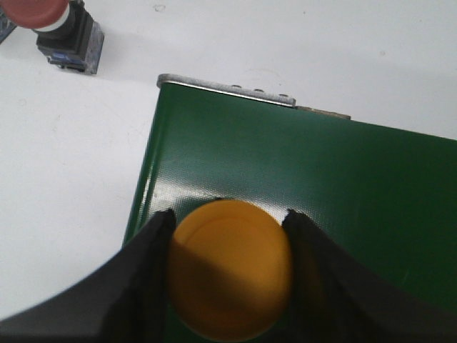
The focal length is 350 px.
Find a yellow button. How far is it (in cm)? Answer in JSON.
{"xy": [229, 278], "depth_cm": 10.3}
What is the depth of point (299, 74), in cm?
27.8
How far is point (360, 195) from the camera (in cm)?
19.6
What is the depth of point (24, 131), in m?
0.26
